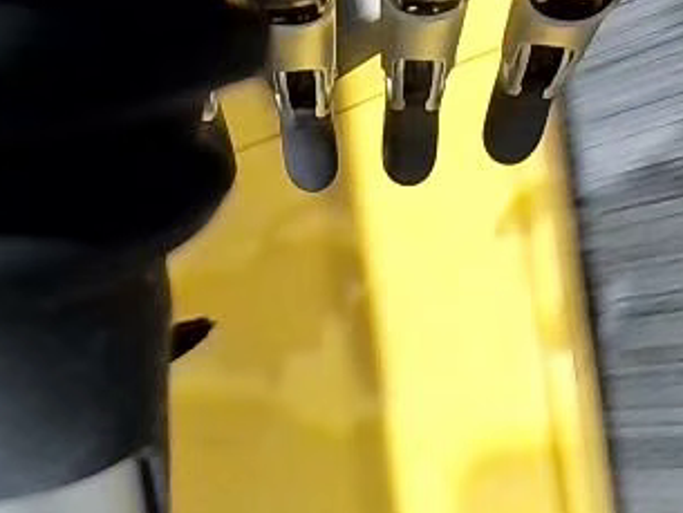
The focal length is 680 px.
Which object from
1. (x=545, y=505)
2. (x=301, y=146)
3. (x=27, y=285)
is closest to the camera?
(x=27, y=285)

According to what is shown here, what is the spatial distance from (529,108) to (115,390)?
0.377 feet

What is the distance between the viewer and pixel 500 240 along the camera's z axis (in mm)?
434

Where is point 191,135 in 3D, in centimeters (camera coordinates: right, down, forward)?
(-1.3, -1.1, 6.1)

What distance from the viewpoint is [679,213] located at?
0.542 metres

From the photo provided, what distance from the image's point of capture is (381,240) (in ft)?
1.574

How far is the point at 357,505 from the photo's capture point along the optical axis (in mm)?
486

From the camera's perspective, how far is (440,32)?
0.139 metres

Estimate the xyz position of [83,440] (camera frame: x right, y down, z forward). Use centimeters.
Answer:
(-2.3, 1.7, 6.1)

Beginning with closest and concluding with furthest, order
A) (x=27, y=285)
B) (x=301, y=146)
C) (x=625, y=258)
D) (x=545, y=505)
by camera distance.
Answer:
1. (x=27, y=285)
2. (x=301, y=146)
3. (x=545, y=505)
4. (x=625, y=258)

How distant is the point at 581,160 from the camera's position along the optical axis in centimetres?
59.5

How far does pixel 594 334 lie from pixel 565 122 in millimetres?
190

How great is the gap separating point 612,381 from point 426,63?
0.509m

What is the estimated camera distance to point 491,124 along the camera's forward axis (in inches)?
6.21

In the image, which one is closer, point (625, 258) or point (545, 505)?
point (545, 505)

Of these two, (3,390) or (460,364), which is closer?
(3,390)

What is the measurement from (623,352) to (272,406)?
305mm

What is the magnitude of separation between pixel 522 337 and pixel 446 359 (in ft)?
0.180

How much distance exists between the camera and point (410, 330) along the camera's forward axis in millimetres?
465

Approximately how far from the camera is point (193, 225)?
62mm

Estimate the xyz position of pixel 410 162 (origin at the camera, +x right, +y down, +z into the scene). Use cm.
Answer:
(1.8, -2.5, 17.7)

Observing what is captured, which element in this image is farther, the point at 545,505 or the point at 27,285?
the point at 545,505

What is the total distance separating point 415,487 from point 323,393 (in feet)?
0.311
